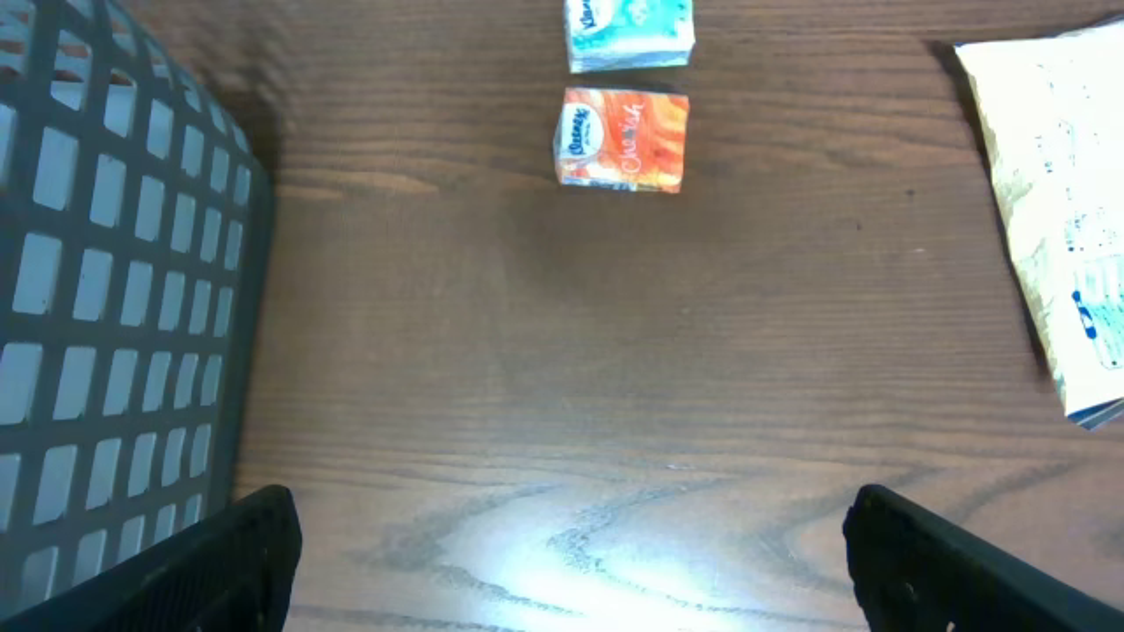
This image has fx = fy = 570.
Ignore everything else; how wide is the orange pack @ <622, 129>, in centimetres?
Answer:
Something like 7.3 centimetres.
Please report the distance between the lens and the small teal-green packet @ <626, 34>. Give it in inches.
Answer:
The small teal-green packet @ <626, 34> sits about 13.1 inches away.
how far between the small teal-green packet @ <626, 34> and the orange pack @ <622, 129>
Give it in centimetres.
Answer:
Close to 5.8 centimetres.
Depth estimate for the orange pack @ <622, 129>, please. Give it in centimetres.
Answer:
The depth is 32.8 centimetres.
